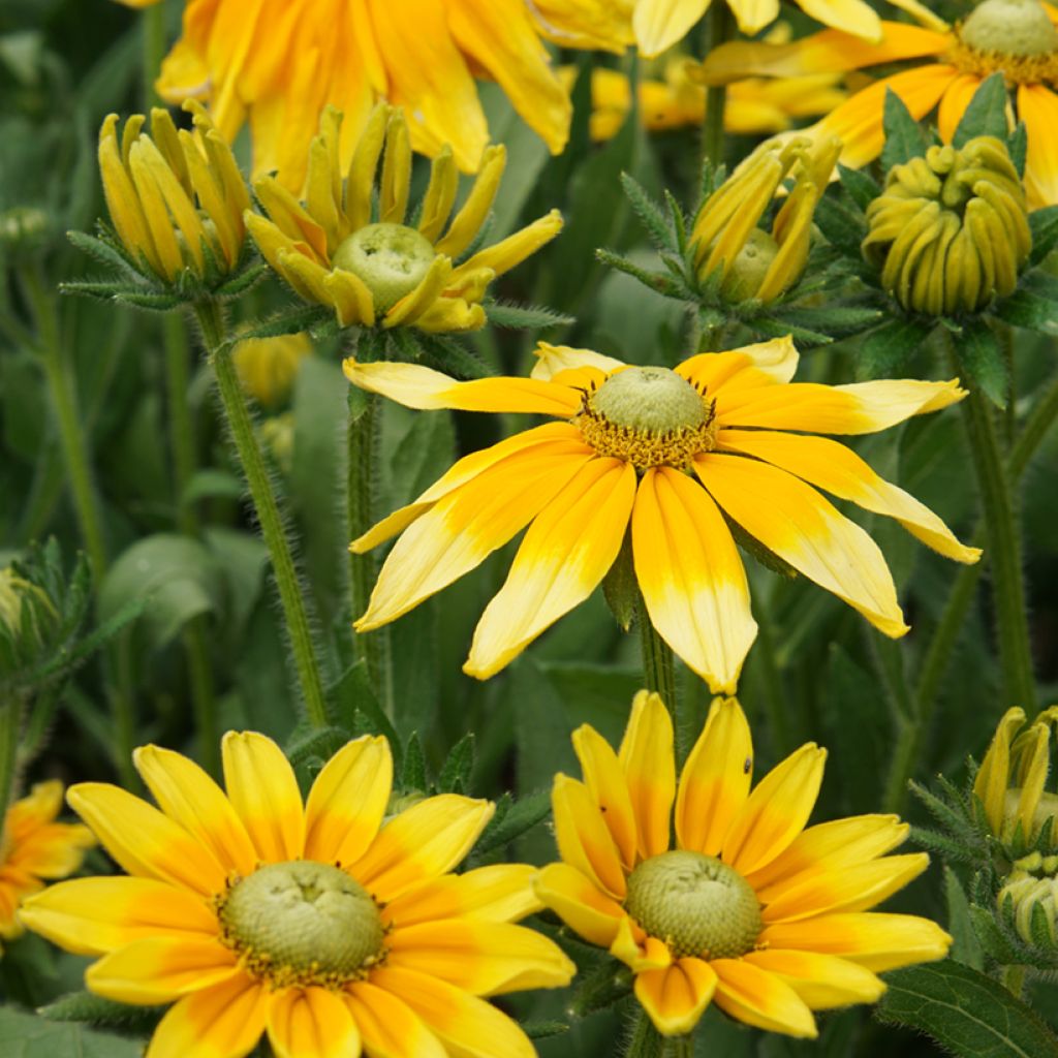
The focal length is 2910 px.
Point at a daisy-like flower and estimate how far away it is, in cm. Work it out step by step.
Position in the image: (651, 492)
Endpoints: (354, 545), (973, 550)
Span in pixels = √((973 − 354)² + (550 − 545)²) = 619 px
True span ≈ 8.7 cm
Depth = focal length × true span ÷ span in pixels = 2910 × 8.7 ÷ 619 = 40.9 cm
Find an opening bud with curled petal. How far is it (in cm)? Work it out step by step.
Position in the image: (952, 229)
Endpoints: (907, 308), (998, 141)
Span in pixels = √((998 − 907)² + (308 − 141)²) = 190 px
True span ≈ 2.9 cm
Depth = focal length × true span ÷ span in pixels = 2910 × 2.9 ÷ 190 = 44.4 cm
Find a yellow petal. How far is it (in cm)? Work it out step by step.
Position in the image: (846, 483)
Endpoints: (723, 430), (979, 550)
Span in pixels = √((979 − 723)² + (550 − 430)²) = 283 px
True span ≈ 4.0 cm
Depth = focal length × true span ÷ span in pixels = 2910 × 4.0 ÷ 283 = 41.1 cm
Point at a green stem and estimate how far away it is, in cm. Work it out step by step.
Position in the image: (265, 509)
Endpoints: (205, 300), (324, 724)
Span in pixels = √((324 − 205)² + (724 − 300)²) = 440 px
True span ≈ 6.7 cm
Depth = focal length × true span ÷ span in pixels = 2910 × 6.7 ÷ 440 = 44.3 cm
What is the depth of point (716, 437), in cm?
41.8
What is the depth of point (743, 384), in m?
0.43
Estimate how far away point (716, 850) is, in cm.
38.9
